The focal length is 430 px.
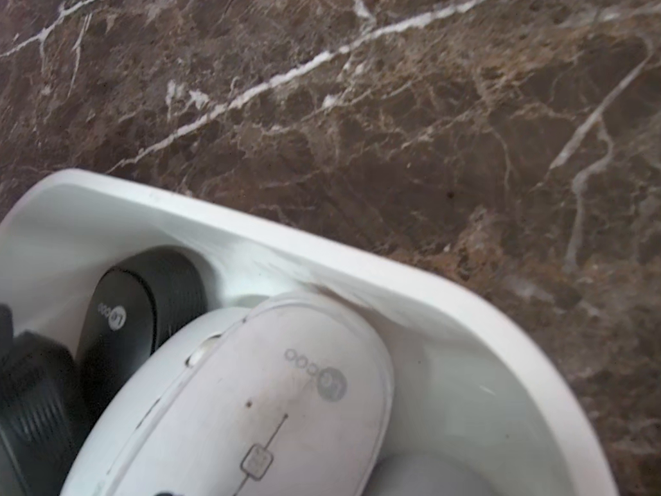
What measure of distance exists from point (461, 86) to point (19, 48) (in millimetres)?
445

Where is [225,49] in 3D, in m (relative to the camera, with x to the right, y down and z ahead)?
(-0.060, -0.107, 0.267)

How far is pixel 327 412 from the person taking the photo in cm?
11.5

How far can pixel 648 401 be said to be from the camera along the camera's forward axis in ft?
0.365

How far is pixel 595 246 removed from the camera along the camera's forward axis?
0.426 feet

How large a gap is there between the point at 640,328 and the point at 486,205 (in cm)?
6.2

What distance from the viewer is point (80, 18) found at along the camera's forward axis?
38.8 cm

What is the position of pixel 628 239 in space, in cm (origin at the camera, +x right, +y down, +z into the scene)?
(9.3, -0.3, 12.5)

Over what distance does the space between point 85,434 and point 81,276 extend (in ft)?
0.213

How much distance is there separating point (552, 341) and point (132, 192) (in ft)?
0.461

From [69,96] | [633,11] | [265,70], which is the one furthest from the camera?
[69,96]

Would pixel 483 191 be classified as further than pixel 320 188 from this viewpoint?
No

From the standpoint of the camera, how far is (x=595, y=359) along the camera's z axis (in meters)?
0.121

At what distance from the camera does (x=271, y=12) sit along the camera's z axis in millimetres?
253

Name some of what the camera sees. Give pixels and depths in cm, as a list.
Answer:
- white mouse (246, 421): 11.6 cm

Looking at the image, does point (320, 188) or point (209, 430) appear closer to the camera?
point (209, 430)

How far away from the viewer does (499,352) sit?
75mm

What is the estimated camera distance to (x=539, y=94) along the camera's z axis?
0.154 meters
